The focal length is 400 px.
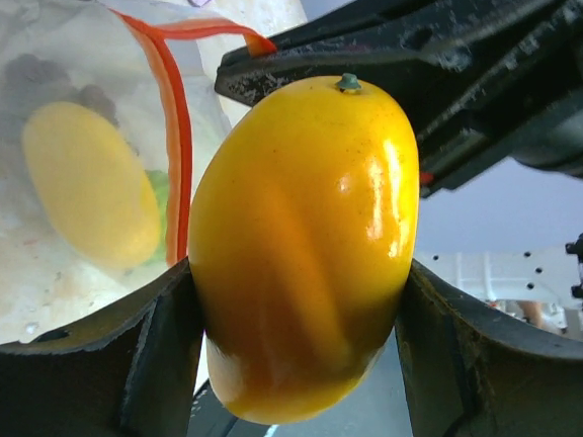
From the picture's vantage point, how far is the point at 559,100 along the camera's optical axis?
0.380 feet

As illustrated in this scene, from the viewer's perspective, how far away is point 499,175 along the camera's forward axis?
26.96 inches

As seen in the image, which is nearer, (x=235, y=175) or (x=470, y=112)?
(x=235, y=175)

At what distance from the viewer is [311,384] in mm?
108

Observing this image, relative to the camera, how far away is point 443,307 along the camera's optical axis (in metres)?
0.091

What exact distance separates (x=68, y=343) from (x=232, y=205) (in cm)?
4.3

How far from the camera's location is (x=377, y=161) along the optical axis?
9.0 centimetres

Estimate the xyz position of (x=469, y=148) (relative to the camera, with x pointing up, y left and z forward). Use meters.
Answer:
(0.025, -0.064, 0.139)

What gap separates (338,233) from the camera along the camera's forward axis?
9.1 centimetres

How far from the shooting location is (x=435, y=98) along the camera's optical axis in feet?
0.453

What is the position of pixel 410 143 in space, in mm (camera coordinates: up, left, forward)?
(20, -31, 101)

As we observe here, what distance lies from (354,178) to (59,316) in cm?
32.7

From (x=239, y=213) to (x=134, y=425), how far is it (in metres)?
0.048

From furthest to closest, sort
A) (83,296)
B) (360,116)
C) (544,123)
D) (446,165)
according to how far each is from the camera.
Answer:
(83,296) > (446,165) > (544,123) > (360,116)

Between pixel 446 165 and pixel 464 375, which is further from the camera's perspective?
pixel 446 165

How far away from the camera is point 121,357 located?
0.073 metres

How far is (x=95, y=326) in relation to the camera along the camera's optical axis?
0.268 feet

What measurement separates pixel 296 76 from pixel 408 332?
0.095 meters

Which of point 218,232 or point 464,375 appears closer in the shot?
point 464,375

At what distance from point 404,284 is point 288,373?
41mm

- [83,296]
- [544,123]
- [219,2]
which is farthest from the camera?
[219,2]

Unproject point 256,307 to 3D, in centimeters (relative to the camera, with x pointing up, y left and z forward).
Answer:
(-2.2, 0.9, 10.0)

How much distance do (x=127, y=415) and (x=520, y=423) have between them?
69mm
